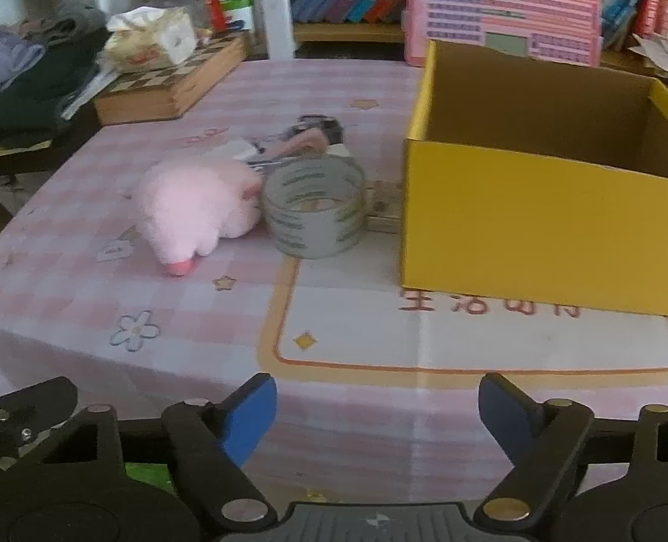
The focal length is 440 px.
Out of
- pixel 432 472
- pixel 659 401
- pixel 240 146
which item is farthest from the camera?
pixel 240 146

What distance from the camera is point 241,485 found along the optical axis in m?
0.062

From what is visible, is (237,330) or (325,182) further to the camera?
(325,182)

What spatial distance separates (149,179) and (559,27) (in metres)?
0.653

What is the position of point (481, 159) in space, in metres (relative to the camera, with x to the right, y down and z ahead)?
(0.081, -0.062, 0.235)

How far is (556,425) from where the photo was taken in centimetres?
7.7

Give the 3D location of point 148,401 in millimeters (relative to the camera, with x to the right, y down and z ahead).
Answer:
(-143, 98, 311)

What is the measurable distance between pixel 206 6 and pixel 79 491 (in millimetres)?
849

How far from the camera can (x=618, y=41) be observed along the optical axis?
2.056ft

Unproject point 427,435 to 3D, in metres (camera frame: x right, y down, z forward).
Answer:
(0.058, 0.104, 0.264)

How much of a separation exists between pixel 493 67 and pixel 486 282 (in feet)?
0.730

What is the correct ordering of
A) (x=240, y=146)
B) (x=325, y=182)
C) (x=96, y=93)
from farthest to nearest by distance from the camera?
(x=96, y=93) → (x=240, y=146) → (x=325, y=182)

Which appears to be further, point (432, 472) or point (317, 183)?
point (317, 183)

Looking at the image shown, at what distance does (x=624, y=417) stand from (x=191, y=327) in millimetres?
304

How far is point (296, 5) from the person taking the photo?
2.375ft

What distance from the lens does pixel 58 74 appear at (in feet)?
1.917

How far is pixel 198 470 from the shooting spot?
0.216 ft

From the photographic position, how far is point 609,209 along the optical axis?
0.232 meters

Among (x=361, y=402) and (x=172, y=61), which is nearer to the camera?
(x=361, y=402)

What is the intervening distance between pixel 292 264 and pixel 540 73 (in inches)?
11.62

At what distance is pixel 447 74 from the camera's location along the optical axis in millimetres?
394

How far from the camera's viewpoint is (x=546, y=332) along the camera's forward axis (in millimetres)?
284

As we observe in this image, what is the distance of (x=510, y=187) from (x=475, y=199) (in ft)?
0.075
